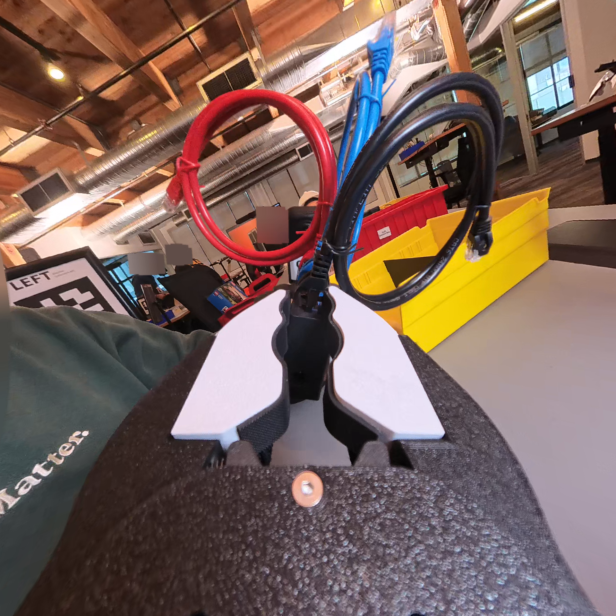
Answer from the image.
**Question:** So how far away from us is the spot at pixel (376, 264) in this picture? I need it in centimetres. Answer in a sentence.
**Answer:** The camera is 50.0 cm from the spot at pixel (376, 264).

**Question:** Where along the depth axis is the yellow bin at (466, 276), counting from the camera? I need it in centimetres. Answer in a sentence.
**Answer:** That's 31.7 cm.

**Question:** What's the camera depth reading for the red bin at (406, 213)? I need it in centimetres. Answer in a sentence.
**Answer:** I'd estimate 82.5 cm.

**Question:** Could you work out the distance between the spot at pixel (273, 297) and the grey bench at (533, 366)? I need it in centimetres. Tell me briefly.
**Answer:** Straight line: 25.8 cm.

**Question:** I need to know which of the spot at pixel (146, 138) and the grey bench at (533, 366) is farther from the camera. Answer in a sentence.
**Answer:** That would be the spot at pixel (146, 138).

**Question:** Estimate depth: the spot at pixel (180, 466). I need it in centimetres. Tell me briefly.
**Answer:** Estimated at 5.7 cm.

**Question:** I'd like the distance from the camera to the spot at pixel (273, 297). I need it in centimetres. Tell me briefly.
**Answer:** Depth: 11.7 cm.

